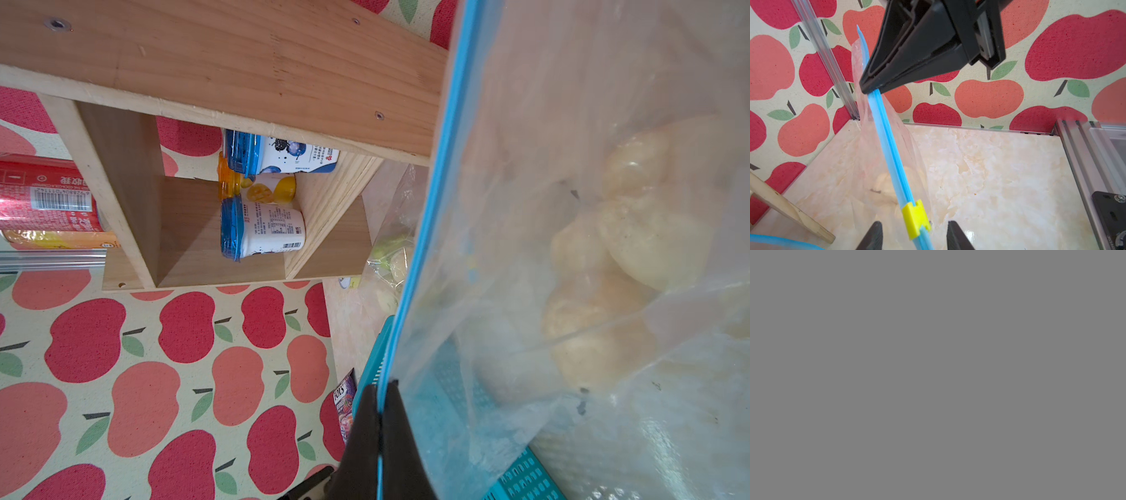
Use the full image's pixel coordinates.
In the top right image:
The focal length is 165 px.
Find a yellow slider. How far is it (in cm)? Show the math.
Location: (916, 222)
Endpoints: (905, 223), (926, 215)
Apparent span = √((926 − 905)² + (223 − 215)²) = 22 px
Real span ≈ 1.3 cm
Distance from the camera = focal length × real span / apparent span = 165 × 1.3 / 22 = 9.8 cm
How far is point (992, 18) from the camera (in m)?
0.085
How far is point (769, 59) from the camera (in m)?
0.449
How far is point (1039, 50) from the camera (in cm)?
37.8
